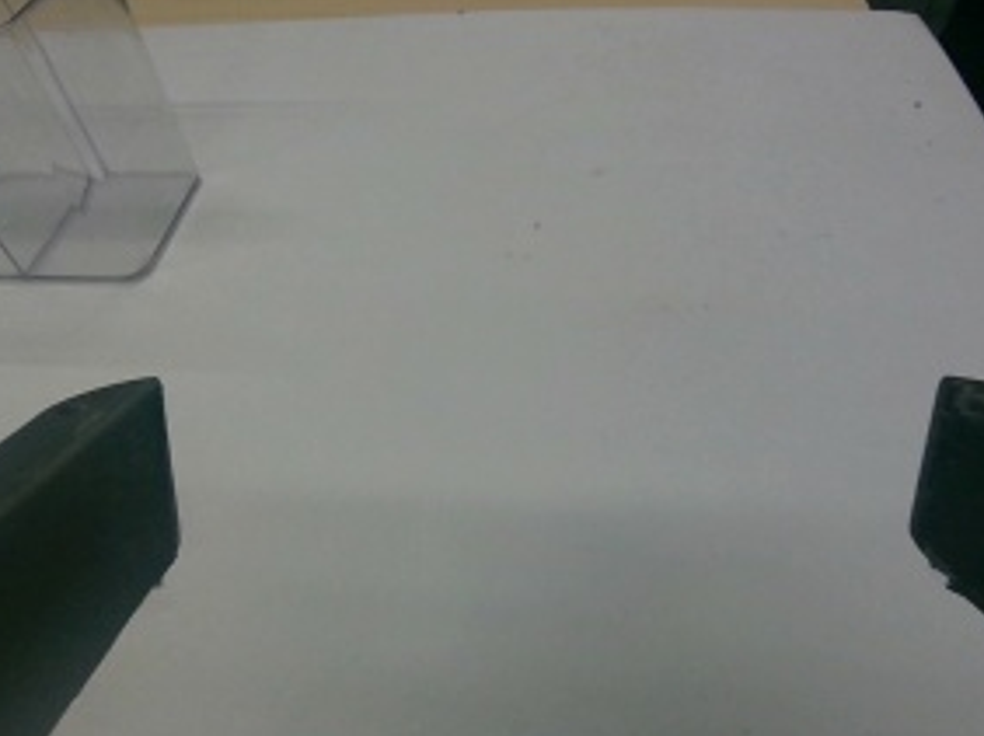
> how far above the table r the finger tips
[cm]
The tool tip's height over the table is 7.5 centimetres.
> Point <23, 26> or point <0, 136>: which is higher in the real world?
The one that's higher is point <23, 26>.
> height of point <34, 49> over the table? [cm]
Measured up from the table, point <34, 49> is at 6.7 centimetres.
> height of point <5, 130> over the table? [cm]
Point <5, 130> is 4.5 centimetres above the table.
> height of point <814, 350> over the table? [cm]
Measured up from the table, point <814, 350> is at 0.0 centimetres.
